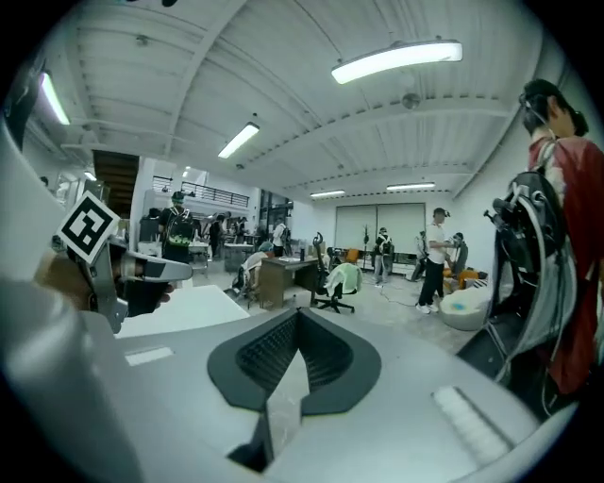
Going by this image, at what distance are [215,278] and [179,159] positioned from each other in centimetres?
288.1

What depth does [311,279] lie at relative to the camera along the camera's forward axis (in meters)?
2.20

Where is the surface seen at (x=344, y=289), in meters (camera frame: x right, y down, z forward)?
(0.493, 0.565, 1.525)

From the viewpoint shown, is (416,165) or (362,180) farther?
(362,180)

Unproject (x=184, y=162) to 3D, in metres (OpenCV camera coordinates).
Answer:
(-2.689, -1.765, 2.498)

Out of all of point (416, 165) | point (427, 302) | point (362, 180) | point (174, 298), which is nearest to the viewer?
point (174, 298)

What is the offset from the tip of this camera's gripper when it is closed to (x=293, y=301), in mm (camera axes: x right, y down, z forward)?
(-117, 994, 2173)

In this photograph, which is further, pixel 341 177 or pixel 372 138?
pixel 341 177

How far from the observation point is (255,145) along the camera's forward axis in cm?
244.9

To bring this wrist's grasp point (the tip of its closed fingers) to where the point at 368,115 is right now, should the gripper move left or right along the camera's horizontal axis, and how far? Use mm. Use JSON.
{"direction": "right", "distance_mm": 891}

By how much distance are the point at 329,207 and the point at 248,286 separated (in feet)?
13.16

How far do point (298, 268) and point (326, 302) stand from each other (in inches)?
26.68

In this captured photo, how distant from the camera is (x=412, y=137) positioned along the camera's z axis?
1.69 meters

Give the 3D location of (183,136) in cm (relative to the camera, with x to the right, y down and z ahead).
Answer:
(-220.9, -193.5, 185.7)

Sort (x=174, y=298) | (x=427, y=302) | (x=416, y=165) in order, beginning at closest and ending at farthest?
1. (x=174, y=298)
2. (x=427, y=302)
3. (x=416, y=165)

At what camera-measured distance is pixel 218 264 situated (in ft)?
12.66

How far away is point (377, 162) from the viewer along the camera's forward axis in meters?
2.71

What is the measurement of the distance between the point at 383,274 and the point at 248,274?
137.92 inches

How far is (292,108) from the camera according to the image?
5.043 ft

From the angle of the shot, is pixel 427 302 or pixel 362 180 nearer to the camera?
pixel 427 302

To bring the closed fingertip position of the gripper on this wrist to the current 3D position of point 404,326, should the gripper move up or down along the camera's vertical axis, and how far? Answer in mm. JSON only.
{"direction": "down", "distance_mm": 1111}

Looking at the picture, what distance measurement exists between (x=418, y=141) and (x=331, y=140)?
5.073 ft

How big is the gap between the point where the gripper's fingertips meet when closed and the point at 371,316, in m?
2.26

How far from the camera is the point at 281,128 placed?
1.98m

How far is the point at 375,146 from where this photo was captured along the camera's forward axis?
219.2 cm

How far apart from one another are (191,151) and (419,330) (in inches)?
202.89

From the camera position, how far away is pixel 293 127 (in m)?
1.95
